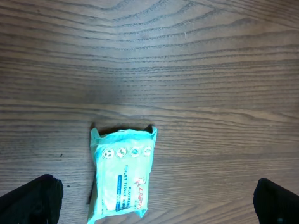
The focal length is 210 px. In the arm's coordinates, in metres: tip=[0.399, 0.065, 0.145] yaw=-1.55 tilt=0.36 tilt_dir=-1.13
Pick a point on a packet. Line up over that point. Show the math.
Packet: at (121, 174)
Going straight down, the gripper lands at: (111, 104)
Offset right in the image ≈ 0.003 m
Offset up in the image ≈ -0.078 m
Image right, in the arm's axes = (cos(yaw), sin(yaw)) = (cos(-1.55), sin(-1.55)) = (0.021, -1.000)
Image up, in the arm's axes = (-sin(yaw), cos(yaw)) = (1.000, 0.021)
Move = offset right * image right + offset up * image up = 0.003 * (0.021, -1.000) + (-0.078) * (1.000, 0.021) = (-0.078, -0.005) m
Target = tip + move = (0.399, 0.065) + (-0.078, -0.005) = (0.321, 0.060) m
Distance to move = sqrt((-0.078)^2 + (-0.005)^2) = 0.078 m
Lined up already (within 0.02 m)? 0.078 >= 0.02, so no
